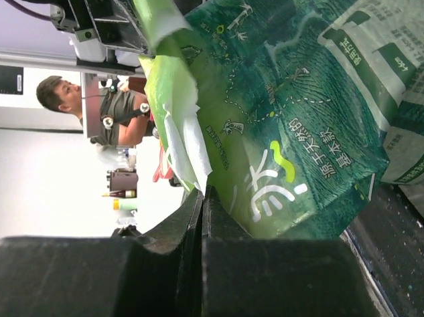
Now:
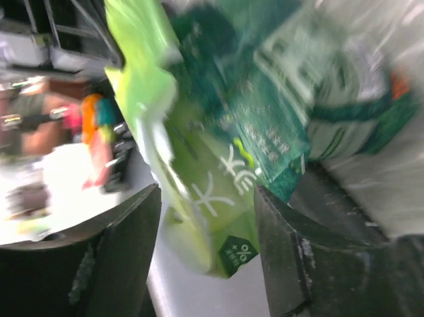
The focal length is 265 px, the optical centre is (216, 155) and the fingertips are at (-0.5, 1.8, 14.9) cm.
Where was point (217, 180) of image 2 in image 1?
[238, 198]
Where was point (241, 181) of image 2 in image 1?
[263, 200]
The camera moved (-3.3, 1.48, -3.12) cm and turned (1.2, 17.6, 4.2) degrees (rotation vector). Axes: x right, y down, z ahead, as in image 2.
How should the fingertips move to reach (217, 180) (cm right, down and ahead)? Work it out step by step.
Match in image 1: (238, 198)
Lens distortion: small
With the camera's turn undone = (238, 198) rotated by (-1.2, -17.6, -4.2) degrees = (159, 206)
Disparity in x = 159 - 217 = -58 px
Pixels from centre = 159 - 216 = -57 px
Depth = (focal length × move right - pixels from centre × move ahead) / disparity = (265 × (-3.3) - (-57) × (-3.12)) / (-58) = (-874.5 - 177.84) / (-58) = -1052.34 / (-58) = 18.1 cm
Right of the camera = (x - centre x) × depth / focal length = (217 - 216) × 18.1 / 265 = 0.1 cm
Down from the camera = (y - centre y) × depth / focal length = (180 - 155) × 18.1 / 265 = 1.7 cm
From the fingertips = (right, down, depth) - fingertips = (0.1, 1.7, 18.1) - (-0.5, 1.8, 14.9) = (0.6, -0.1, 3.2) cm
If I closed now, would that point be between the fingertips? no
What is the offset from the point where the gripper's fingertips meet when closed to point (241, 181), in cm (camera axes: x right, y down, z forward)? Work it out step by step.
Match in image 1: (263, 200)
Lens distortion: small
With the camera's turn undone = (263, 200) rotated by (-1.2, -17.6, -4.2) degrees = (184, 205)
Disparity in x = 184 - 241 = -57 px
Pixels from centre = 184 - 216 = -32 px
Depth = (focal length × move right - pixels from centre × move ahead) / disparity = (265 × (-3.3) - (-32) × (-3.12)) / (-57) = (-874.5 - 99.84) / (-57) = -974.34 / (-57) = 17.1 cm
Right of the camera = (x - centre x) × depth / focal length = (241 - 216) × 17.1 / 265 = 1.6 cm
Down from the camera = (y - centre y) × depth / focal length = (181 - 155) × 17.1 / 265 = 1.7 cm
From the fingertips = (right, down, depth) - fingertips = (1.6, 1.7, 17.1) - (-0.5, 1.8, 14.9) = (2.1, -0.1, 2.2) cm
If I closed now, would that point be between the fingertips? no
